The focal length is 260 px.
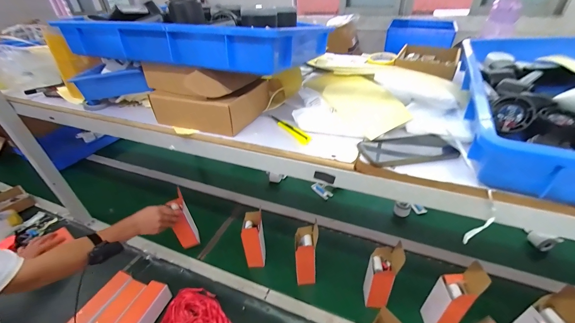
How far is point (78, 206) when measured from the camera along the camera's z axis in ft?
3.41

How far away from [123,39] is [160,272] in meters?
0.72

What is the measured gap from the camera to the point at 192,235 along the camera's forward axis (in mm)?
942

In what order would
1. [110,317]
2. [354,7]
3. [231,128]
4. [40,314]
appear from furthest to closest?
[354,7] > [40,314] > [110,317] > [231,128]

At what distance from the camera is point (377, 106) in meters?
0.53

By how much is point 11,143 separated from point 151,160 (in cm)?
78.4

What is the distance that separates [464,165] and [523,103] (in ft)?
0.38

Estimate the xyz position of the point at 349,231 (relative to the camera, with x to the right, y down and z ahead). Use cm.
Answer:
(25.1, 28.0, 105.0)

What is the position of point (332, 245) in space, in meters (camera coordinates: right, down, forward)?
(0.170, 0.315, 0.980)

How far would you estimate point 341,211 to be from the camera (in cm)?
119.0

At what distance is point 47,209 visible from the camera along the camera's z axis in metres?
1.15

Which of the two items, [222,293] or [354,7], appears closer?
[222,293]

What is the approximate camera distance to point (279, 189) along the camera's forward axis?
1.31 m

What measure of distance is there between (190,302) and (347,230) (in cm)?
61.7

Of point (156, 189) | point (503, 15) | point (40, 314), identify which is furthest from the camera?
point (156, 189)

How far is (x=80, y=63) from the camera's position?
2.493ft

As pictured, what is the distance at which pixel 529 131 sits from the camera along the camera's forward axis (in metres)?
0.41

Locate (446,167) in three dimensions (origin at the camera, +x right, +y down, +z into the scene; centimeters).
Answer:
(26.7, 0.9, 43.9)

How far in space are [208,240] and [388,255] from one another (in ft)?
2.32

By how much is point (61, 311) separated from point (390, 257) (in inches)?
40.26

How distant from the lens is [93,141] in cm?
159.0

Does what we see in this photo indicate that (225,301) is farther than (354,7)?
No

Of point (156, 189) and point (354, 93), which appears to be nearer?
point (354, 93)
